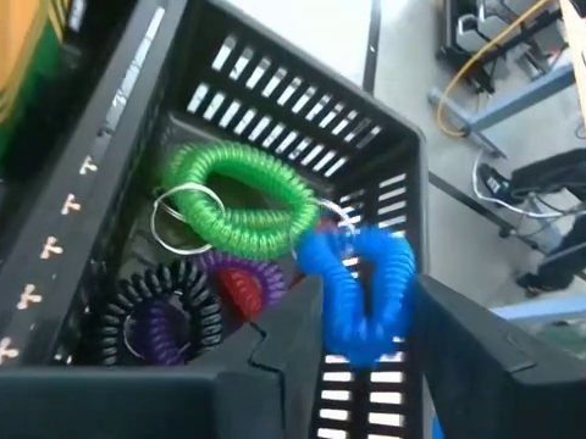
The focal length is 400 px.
**Question:** gripper pushed 0.6 inches where it points... still short of the green coil at x=258, y=233? Return a boolean.
**Answer:** true

**Question:** Please report the left/right offset of the yellow-and-green crayon box at x=5, y=31 from the gripper. I need it in inches. Round it. Don't use digits.
**Answer:** three inches to the left

**Question:** distance from camera to the yellow-and-green crayon box at x=5, y=31? I need it in inches. Round it. Don't use digits.
**Answer:** three inches

**Question:** Which way is the green coil at x=258, y=233, left or right of the gripper jaws?
**Answer:** left

**Question:** Would the jaws have to travel up or down in the wrist-cam image to be aimed directly at the yellow-and-green crayon box at x=5, y=31?
**Answer:** up

